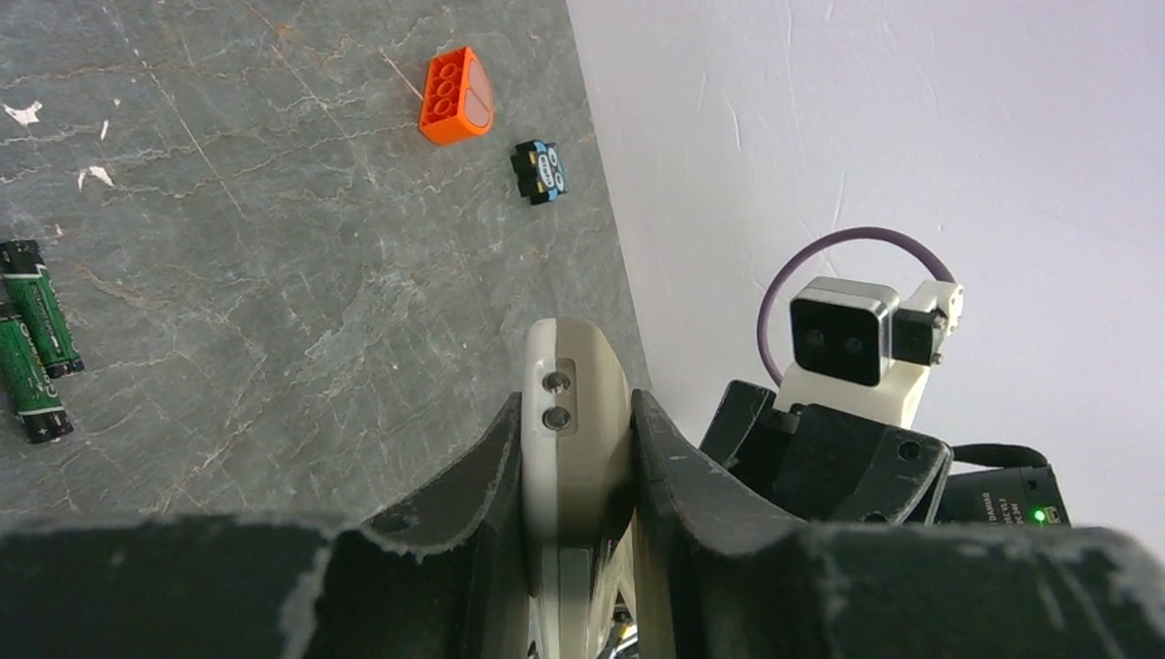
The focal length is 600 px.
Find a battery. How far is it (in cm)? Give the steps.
Pixel: (22, 264)
Opposite edges: (11, 240), (64, 375)
Span in the image = √((64 - 11)² + (375 - 240)²) = 145 px
True span ≈ 4.3 cm
Depth = focal length · true span / span in the image = 600 · 4.3 / 145 = 17.8 cm
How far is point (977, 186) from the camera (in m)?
0.65
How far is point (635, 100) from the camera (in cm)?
74.6
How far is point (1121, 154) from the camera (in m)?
0.60
